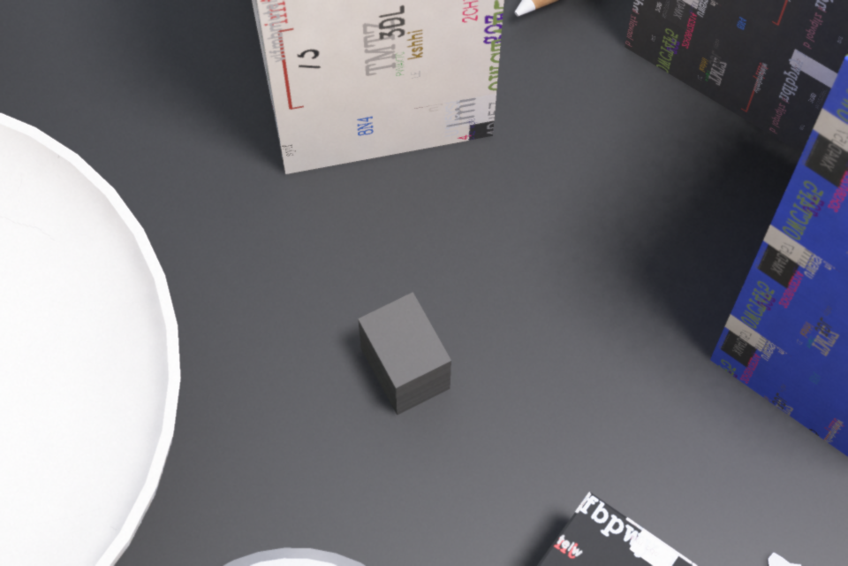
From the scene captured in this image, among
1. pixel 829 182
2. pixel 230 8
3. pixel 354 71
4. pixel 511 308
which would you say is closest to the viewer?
pixel 829 182

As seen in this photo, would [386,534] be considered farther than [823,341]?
Yes

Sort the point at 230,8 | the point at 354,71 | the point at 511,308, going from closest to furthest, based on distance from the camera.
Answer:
the point at 354,71 → the point at 511,308 → the point at 230,8

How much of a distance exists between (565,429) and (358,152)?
0.368ft

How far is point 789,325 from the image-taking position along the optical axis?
505mm

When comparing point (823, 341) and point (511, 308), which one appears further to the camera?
point (511, 308)

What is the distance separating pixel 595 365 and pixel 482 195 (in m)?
0.068

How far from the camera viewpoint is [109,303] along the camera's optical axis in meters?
0.548

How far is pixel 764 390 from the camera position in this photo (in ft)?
1.817

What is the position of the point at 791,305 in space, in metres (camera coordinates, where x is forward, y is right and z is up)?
(0.495, 0.101, -0.006)

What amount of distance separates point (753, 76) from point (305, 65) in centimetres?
14.6

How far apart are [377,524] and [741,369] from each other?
0.397ft

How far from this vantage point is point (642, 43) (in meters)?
0.595

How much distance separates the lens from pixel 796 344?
1.681 feet

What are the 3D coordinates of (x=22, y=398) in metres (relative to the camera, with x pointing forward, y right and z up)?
(0.555, -0.124, -0.036)

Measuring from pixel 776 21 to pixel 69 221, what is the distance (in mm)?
222

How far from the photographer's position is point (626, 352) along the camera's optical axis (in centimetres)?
56.5

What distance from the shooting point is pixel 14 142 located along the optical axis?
1.779 feet

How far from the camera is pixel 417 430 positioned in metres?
0.555

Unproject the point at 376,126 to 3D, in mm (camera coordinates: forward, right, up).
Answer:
(568, -15, 49)

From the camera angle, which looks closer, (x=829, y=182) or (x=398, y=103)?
(x=829, y=182)

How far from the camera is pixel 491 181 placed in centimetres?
58.7

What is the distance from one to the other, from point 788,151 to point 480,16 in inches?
5.15
